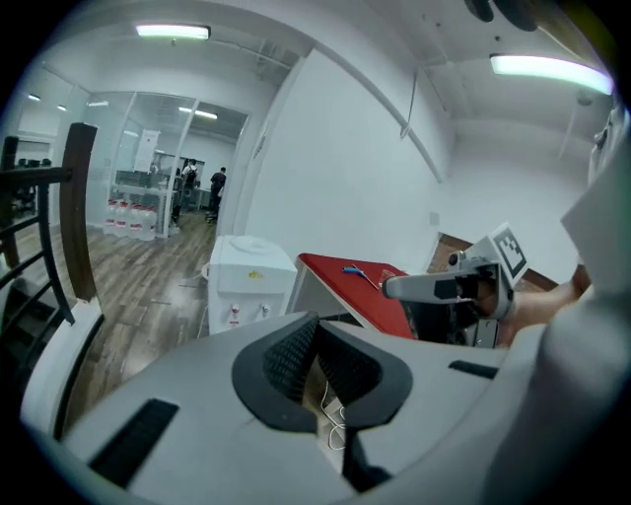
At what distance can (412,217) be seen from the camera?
1.595 m

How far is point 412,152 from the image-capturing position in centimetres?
123.4

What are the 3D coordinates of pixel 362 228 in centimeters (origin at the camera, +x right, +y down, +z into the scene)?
(39.7, -17.9, 124.1)

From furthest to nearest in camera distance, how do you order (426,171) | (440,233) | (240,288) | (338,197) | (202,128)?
(202,128), (440,233), (426,171), (338,197), (240,288)

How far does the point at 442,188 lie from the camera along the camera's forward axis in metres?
1.814

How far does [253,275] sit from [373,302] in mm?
559

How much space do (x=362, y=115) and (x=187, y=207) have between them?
5.163 m

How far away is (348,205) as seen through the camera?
3.559 feet

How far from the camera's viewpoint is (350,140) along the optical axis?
0.896 metres

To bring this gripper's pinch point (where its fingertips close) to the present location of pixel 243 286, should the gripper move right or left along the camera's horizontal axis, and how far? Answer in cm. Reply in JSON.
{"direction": "left", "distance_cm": 24.3}

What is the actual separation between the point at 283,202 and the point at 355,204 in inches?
22.35

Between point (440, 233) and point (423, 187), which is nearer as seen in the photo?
point (423, 187)

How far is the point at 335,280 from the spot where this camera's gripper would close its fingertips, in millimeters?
704

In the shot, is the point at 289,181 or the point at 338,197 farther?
the point at 338,197

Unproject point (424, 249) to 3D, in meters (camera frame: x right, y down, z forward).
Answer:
(1.736, -0.001, 2.083)

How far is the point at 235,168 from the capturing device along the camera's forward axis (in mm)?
2159

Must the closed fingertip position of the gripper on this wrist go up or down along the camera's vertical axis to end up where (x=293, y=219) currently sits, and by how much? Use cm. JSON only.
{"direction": "up", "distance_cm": 24.1}

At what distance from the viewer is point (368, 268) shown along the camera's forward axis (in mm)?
1215

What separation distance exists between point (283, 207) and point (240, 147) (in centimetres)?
217.5

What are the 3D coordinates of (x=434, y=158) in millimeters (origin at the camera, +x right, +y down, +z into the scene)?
(1499, -1154, 1420)

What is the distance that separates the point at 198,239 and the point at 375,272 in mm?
2951

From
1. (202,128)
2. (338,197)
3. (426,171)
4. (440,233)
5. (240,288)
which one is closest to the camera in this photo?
(240,288)

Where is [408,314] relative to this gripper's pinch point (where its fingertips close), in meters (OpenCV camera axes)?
(0.104, 0.026, 0.045)

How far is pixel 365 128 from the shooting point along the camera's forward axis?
35.76 inches

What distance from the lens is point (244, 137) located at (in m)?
2.027

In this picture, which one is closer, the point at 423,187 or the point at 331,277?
the point at 331,277

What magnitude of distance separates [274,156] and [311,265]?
2.245ft
